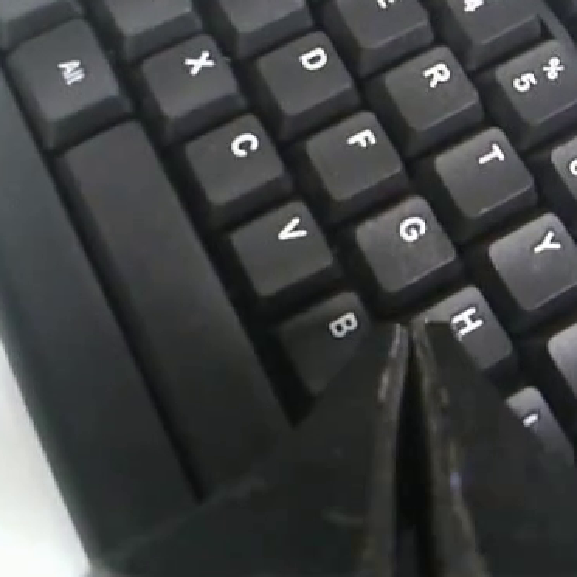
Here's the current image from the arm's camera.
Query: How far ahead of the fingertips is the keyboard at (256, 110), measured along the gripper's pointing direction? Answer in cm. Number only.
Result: 3.8
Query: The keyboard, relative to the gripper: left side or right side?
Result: left
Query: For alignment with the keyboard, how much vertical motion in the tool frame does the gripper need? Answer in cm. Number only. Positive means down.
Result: -4.0
